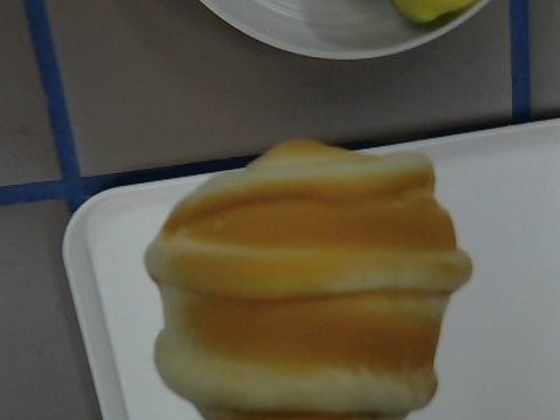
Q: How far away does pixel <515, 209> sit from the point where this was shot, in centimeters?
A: Around 34.7 cm
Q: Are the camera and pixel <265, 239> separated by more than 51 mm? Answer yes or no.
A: Yes
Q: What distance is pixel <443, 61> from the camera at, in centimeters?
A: Around 32.3 cm
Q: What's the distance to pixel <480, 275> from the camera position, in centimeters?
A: Around 35.5 cm
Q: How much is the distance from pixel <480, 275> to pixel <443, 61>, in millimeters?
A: Around 121 mm
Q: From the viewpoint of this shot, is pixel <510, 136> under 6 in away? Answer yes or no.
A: No
